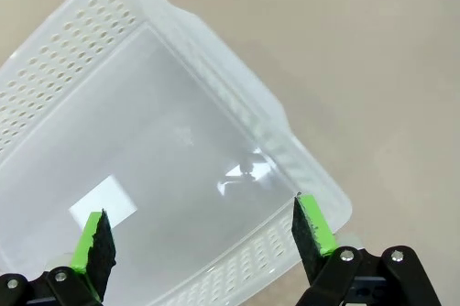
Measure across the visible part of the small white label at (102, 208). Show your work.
Real span ≈ 3.5 cm
Edges: (89, 191), (115, 226)
Span in the image = √((115 − 89)² + (226 − 191)²) = 44 px
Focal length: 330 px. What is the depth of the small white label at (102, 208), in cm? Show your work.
Depth = focal length × real span ÷ span in the image = 330 × 3.5 ÷ 44 = 26.2 cm
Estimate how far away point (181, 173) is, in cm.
24.9
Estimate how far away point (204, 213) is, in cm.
24.2
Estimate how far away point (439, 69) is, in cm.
22.2
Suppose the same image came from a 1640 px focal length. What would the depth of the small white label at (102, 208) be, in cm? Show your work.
Depth = focal length × real span ÷ span in the image = 1640 × 3.5 ÷ 44 = 130.5 cm
